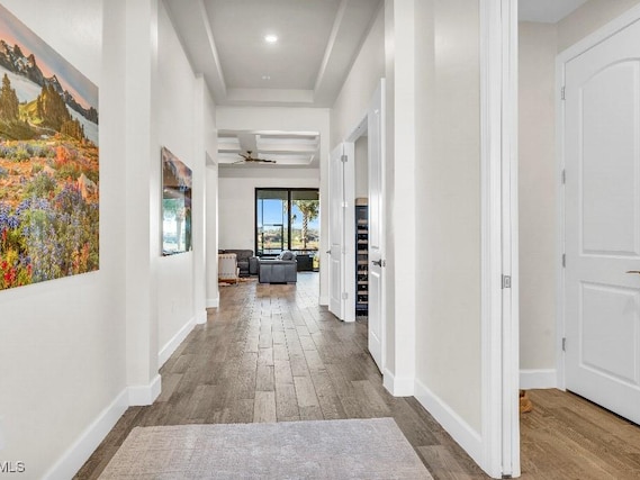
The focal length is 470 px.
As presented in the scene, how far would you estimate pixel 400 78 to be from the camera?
3.12 m

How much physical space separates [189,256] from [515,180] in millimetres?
3682

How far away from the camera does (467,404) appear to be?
91.0 inches

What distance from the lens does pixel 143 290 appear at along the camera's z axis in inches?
112

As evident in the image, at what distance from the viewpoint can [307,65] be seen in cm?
538

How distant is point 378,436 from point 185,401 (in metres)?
1.25

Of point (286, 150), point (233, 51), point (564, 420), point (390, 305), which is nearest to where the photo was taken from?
point (564, 420)

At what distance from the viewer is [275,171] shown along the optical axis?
12812mm

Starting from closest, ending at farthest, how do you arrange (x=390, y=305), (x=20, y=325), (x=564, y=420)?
(x=20, y=325), (x=564, y=420), (x=390, y=305)

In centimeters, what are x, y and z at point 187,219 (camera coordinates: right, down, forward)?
(-133, -20, 464)

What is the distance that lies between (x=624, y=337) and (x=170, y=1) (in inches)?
156

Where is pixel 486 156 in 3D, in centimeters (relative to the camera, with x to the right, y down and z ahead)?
(74, -37, 212)

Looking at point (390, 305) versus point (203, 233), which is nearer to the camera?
point (390, 305)

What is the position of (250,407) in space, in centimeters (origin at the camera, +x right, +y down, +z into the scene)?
(-43, 102, 283)

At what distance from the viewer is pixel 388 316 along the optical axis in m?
3.28

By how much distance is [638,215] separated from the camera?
271 centimetres

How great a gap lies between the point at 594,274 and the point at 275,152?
8182 millimetres

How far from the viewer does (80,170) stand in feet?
6.87

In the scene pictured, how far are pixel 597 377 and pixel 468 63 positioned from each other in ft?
6.85

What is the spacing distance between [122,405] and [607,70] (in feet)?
11.5

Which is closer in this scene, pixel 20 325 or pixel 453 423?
pixel 20 325

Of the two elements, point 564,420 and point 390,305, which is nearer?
point 564,420

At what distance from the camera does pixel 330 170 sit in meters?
6.25
